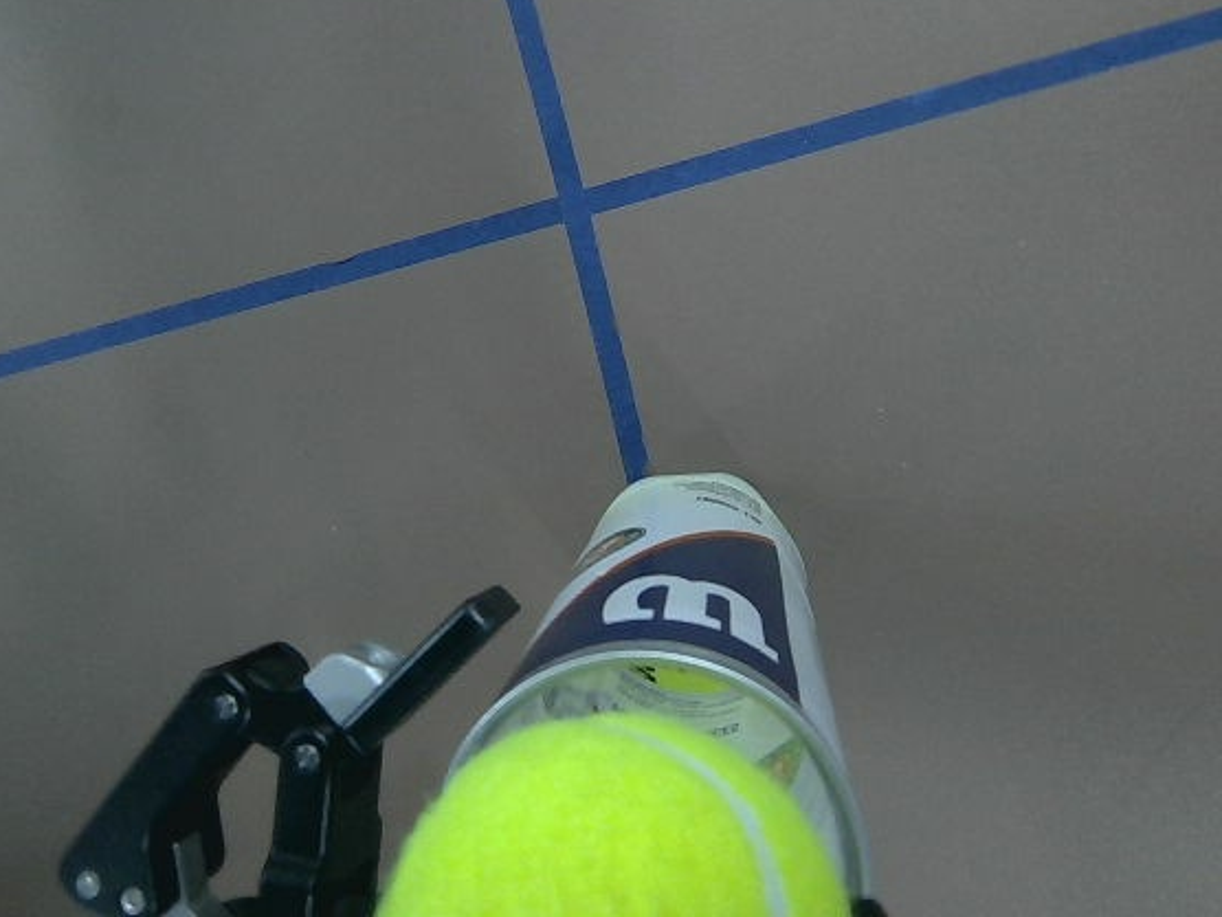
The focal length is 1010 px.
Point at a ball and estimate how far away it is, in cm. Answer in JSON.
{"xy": [598, 816], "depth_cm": 11.9}
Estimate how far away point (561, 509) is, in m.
0.389
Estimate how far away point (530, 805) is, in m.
0.121
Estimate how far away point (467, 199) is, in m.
0.386
